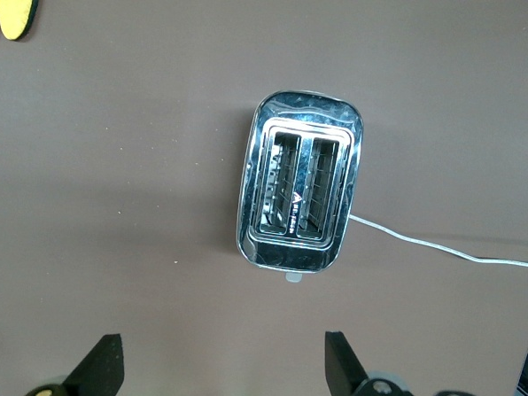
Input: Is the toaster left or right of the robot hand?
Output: Right, that's it.
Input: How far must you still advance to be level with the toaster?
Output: Still 30.4 cm.
